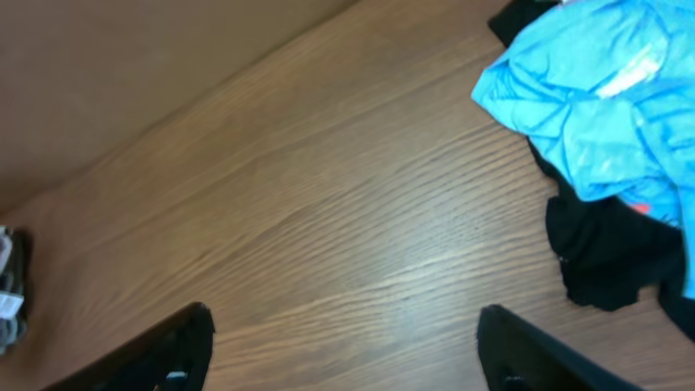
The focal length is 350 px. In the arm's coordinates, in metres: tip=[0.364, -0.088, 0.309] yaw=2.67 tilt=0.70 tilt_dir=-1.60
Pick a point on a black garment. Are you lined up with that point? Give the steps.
Black garment: pixel (619, 250)
Spot straight below the gripper: (443, 279)
Gap right in the picture: about 0.157 m
Gap up in the picture: about 0.029 m
Picture right, in the arm's axes = (cos(yaw), sin(yaw)) = (cos(2.67), sin(2.67)) = (-0.891, 0.454)
Picture up, in the arm's axes = (-sin(yaw), cos(yaw)) = (-0.454, -0.891)
Move = gap right * picture right + gap up * picture up = 0.157 * (-0.891, 0.454) + 0.029 * (-0.454, -0.891) = (-0.153, 0.045) m
Goal = tip + move = (0.364, -0.088) + (-0.153, 0.045) = (0.211, -0.043) m
Distance to move = sqrt((-0.153)^2 + 0.045^2) = 0.159 m
Lined up (within 0.02 m)? 0.159 >= 0.02, so no
